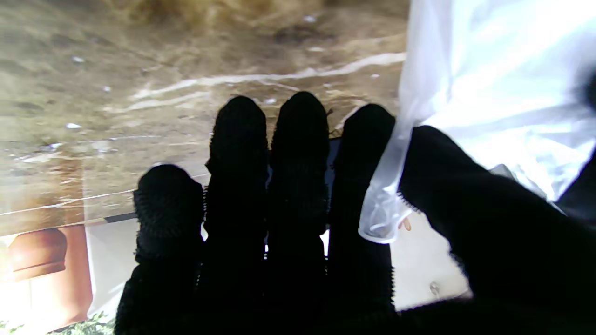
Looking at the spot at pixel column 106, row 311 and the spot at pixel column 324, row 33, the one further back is the spot at pixel column 106, row 311.
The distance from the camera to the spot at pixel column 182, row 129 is 13.8 centimetres.
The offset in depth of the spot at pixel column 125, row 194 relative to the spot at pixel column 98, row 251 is -16.7 centimetres.
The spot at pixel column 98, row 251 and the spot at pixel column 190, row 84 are 48.5 centimetres apart.
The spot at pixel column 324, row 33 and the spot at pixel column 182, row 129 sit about 9.0 centimetres from each other.
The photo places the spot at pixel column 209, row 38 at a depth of 7.8 centimetres.
